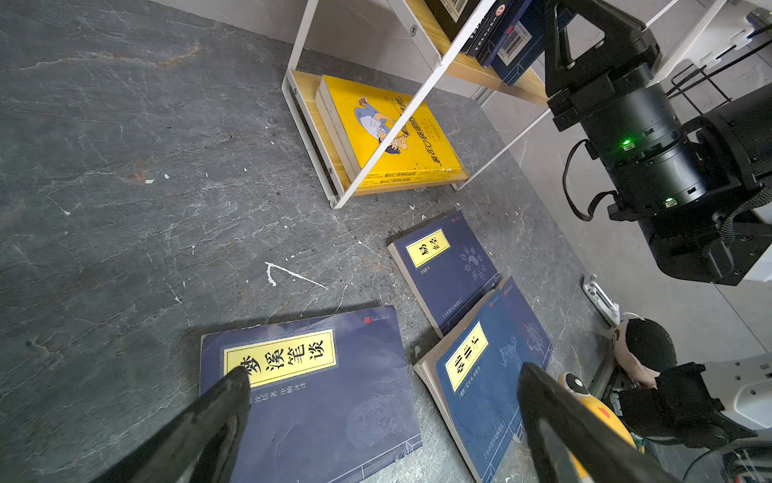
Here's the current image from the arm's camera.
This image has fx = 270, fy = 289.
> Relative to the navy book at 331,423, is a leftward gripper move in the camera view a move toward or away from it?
Toward.
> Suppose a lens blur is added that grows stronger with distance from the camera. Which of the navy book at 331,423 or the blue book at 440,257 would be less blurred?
The navy book.
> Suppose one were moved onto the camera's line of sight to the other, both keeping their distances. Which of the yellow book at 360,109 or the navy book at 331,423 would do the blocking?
The navy book.
